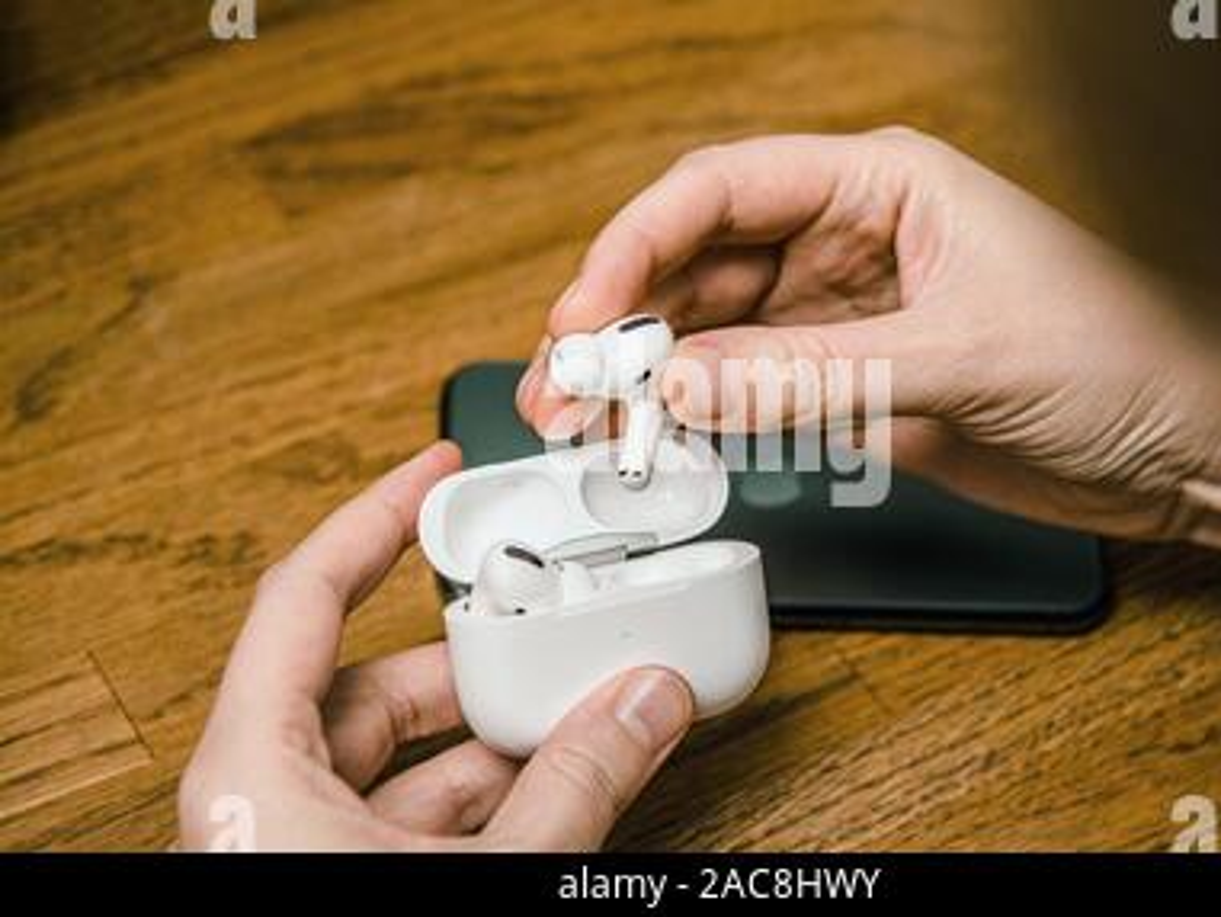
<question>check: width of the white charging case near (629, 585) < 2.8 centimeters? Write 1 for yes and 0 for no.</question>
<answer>0</answer>
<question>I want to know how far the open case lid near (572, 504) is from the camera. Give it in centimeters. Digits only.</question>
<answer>57.7</answer>
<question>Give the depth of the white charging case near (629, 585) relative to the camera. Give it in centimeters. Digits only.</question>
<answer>56.3</answer>
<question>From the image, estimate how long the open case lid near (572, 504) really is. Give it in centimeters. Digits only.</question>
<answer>6.0</answer>
